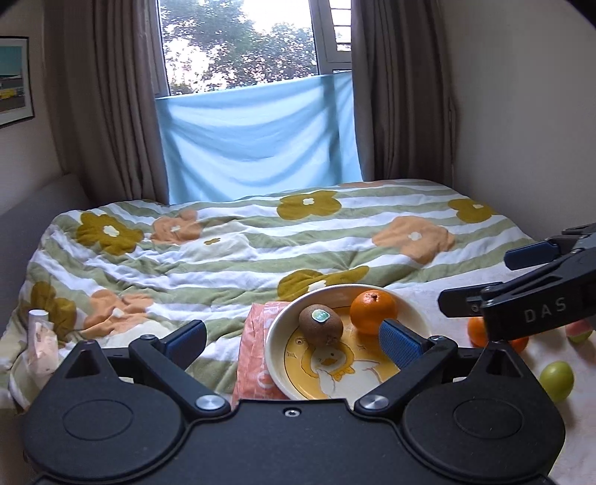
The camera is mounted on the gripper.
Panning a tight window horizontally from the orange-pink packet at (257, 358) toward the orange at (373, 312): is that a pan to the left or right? right
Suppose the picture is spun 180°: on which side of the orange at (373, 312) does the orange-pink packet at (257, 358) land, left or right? right
